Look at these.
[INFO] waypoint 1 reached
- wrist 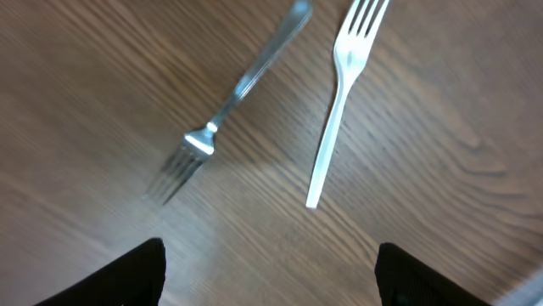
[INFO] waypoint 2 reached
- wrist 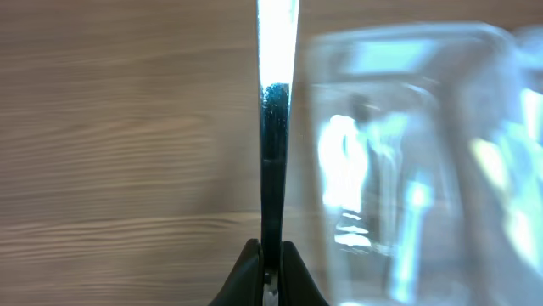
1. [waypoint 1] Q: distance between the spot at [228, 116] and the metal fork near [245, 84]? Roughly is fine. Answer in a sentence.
Between the spot at [228, 116] and the metal fork near [245, 84], the distance is 3 cm.
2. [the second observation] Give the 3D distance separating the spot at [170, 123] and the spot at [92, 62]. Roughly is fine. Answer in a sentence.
The spot at [92, 62] lies at a distance from the spot at [170, 123] of about 14 cm.
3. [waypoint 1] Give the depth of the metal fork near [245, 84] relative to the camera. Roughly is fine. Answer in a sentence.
The metal fork near [245, 84] appears at a camera distance of 21 cm.
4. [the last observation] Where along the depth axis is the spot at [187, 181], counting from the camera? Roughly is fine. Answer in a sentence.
The spot at [187, 181] sits 34 cm from the camera.
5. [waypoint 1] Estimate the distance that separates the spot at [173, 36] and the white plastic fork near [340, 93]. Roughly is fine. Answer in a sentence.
A string stretched from the spot at [173, 36] to the white plastic fork near [340, 93] would measure 13 cm.
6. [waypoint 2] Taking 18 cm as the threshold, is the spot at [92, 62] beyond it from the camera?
Yep
